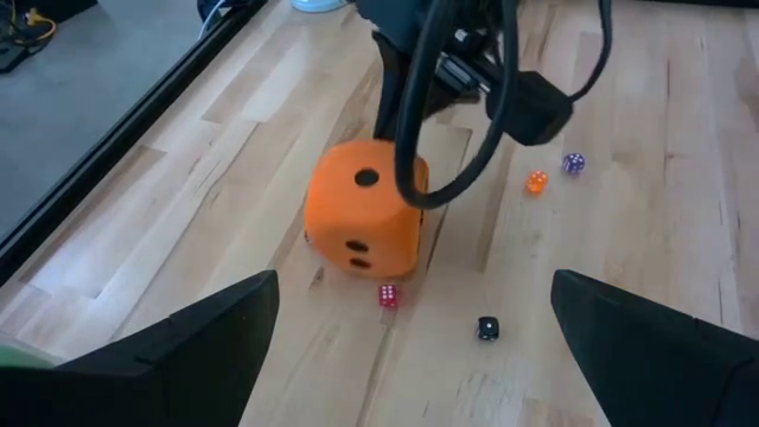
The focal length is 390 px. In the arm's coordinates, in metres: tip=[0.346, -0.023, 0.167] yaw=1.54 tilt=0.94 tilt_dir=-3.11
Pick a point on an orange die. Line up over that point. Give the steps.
Orange die: pixel (536, 183)
Spot straight below the gripper: (422, 392)
Gap right in the image ~ 0.110 m
Gap up in the image ~ 0.167 m
Image right, in the arm's axes = (cos(yaw), sin(yaw)) = (cos(1.54), sin(1.54)) = (0.031, 1.000)
Image up, in the arm's axes = (-sin(yaw), cos(yaw)) = (-1.000, 0.031)
Move = gap right * image right + gap up * image up = 0.110 * (0.031, 1.000) + 0.167 * (-1.000, 0.031) = (-0.164, 0.115) m
New position = tip + move = (0.346, -0.023) + (-0.164, 0.115) = (0.182, 0.092) m
Distance to move = sqrt((-0.164)**2 + 0.115**2) = 0.200 m
Lined up before moving (within 0.02 m)? 0.200 >= 0.02, so no
